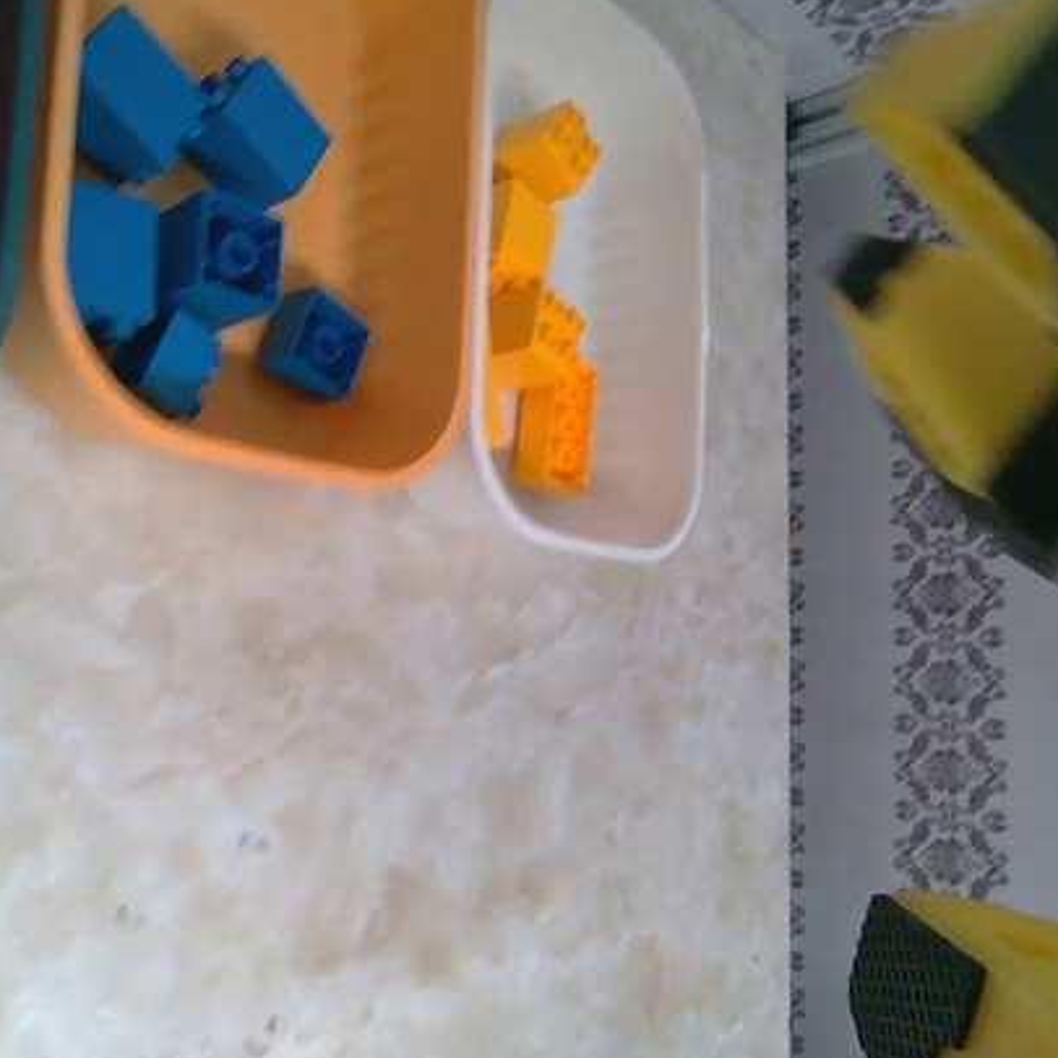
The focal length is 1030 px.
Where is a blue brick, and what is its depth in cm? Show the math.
Location: (261, 144)
Edge pixels: (203, 82), (305, 184)
Size in the image = √((305 - 203)² + (184 - 82)²) = 144 px
Actual size ≈ 4.8 cm
Distance = focal length × actual size / size in the image = 1030 × 4.8 / 144 = 34.3 cm
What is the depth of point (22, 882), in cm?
32.0
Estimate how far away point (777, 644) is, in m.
0.673
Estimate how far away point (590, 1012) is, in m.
0.518
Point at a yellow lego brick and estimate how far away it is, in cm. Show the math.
Location: (551, 149)
Edge pixels: (506, 174), (590, 139)
Size in the image = √((590 - 506)² + (174 - 139)²) = 91 px
Actual size ≈ 4.2 cm
Distance = focal length × actual size / size in the image = 1030 × 4.2 / 91 = 47.5 cm
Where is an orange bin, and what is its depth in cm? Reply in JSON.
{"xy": [366, 14], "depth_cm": 41.4}
